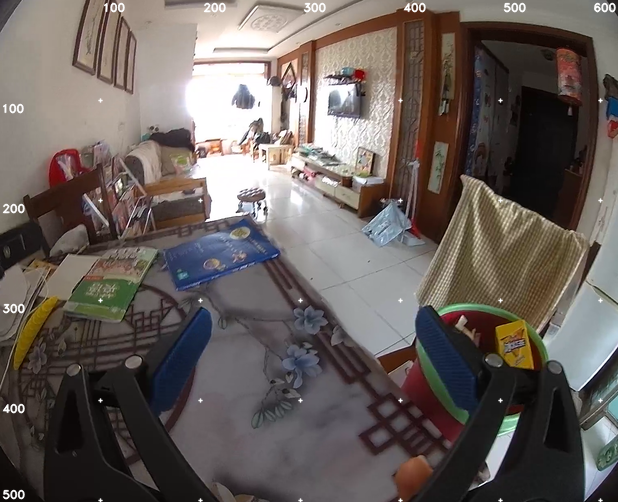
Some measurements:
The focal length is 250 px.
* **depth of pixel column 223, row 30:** 7.8 feet
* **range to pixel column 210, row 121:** 14.3 feet
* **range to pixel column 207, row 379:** 1.0 feet
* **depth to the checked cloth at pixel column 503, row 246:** 1.6 feet
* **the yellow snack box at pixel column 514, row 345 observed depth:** 0.9 feet
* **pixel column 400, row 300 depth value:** 5.0 feet
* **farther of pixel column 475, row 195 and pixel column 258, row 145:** Pixel column 258, row 145
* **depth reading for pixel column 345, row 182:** 9.0 feet
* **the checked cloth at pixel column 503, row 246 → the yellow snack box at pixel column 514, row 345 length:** 1.0 feet
